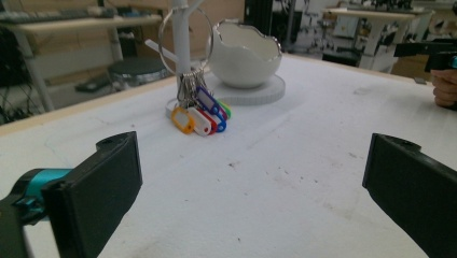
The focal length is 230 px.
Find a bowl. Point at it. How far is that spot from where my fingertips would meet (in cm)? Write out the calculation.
Where the fingertips would meet: at (248, 144), depth ≈ 11.4 cm
Bowl: at (245, 59), depth ≈ 36.5 cm
Ahead = object depth - fingertip depth = 36.5 - 11.4 = 25.1 cm
Right of the fingertips ≈ 1.6 cm
Down from the fingertips ≈ -11.6 cm
Straight-line distance = √(ahead² + right² + down²) = √(25.1² + 1.6² + (-11.6)²) = 27.7 cm
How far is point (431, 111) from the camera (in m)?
0.392
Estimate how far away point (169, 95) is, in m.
0.417
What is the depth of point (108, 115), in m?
0.343
